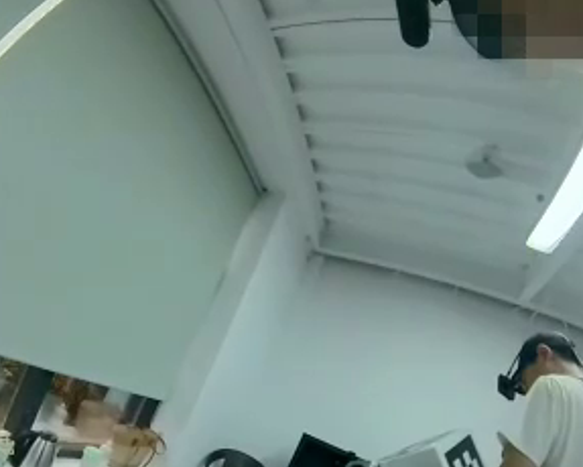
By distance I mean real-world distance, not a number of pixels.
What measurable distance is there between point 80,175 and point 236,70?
999 millimetres

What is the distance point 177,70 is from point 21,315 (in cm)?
139.5

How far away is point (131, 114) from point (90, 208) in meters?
0.47

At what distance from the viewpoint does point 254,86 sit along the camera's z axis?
5.557ft

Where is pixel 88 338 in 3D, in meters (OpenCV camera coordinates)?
(-0.867, 0.416, 1.072)

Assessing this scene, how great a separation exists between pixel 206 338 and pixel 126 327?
0.56 metres

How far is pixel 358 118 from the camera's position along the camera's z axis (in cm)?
186.0

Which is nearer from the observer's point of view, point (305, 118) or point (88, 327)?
point (88, 327)

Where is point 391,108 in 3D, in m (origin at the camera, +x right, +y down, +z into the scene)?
(0.541, -0.676, 1.739)

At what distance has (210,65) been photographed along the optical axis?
1639 mm

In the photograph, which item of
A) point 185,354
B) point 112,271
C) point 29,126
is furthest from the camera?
point 185,354

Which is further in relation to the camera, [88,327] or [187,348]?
[187,348]

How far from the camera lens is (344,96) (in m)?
1.78

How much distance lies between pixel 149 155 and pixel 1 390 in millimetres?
1296

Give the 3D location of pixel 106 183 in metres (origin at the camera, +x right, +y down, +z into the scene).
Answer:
(-0.752, -0.252, 1.178)

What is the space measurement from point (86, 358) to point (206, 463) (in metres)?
1.16

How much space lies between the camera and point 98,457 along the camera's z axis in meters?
0.88

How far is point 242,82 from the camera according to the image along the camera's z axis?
169.2 cm

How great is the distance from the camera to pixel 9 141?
2.645ft

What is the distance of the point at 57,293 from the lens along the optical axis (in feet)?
3.14

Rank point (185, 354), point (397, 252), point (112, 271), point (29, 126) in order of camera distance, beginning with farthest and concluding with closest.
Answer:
point (397, 252) > point (185, 354) > point (112, 271) > point (29, 126)

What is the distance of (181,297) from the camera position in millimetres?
1640

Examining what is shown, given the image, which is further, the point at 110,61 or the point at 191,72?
the point at 191,72
